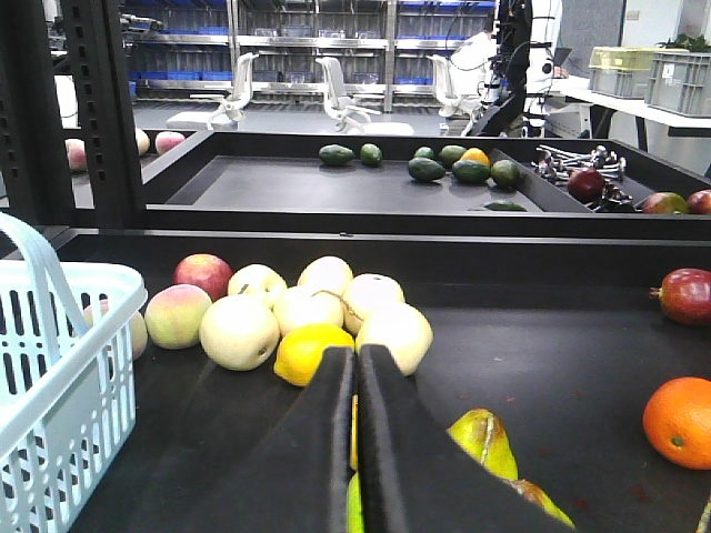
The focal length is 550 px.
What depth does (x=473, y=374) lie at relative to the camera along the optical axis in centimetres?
61.1

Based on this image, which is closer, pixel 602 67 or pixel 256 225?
pixel 256 225

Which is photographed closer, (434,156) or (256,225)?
(256,225)

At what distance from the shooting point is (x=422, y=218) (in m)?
0.91

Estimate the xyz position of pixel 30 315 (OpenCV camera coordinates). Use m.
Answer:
(-0.298, 0.061, 0.513)

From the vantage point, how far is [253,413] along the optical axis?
1.793 feet

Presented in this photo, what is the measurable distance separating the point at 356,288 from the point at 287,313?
9.3 centimetres

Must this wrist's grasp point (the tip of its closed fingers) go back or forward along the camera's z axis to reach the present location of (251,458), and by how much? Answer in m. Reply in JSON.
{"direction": "back", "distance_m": 0.046}

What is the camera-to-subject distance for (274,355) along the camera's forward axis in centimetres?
64.2

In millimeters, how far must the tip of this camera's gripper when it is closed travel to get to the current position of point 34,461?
319

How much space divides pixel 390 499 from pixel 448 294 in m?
0.75

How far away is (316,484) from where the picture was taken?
6.7cm

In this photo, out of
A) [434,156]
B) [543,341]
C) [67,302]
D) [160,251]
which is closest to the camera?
[67,302]

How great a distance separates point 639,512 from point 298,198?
895mm

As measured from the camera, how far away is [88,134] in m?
0.79

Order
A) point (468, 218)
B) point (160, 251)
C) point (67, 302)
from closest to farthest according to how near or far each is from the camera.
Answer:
point (67, 302)
point (160, 251)
point (468, 218)

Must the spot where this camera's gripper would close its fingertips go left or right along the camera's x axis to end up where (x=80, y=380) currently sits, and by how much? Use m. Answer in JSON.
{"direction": "left", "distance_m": 0.195}

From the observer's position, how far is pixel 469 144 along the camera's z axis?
1.54 metres

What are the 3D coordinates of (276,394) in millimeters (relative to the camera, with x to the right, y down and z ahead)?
(-81, 151, 574)

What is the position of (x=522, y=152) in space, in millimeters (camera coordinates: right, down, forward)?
(478, -276, 1557)

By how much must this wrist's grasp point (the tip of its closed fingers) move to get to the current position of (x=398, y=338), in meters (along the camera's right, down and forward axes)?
(0.046, 0.062, 0.452)

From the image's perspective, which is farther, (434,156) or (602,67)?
(602,67)

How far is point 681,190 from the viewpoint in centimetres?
121.3

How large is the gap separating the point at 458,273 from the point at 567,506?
42.1cm

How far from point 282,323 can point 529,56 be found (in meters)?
1.96

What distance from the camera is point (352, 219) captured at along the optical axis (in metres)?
0.91

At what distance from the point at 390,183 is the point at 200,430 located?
0.91 meters
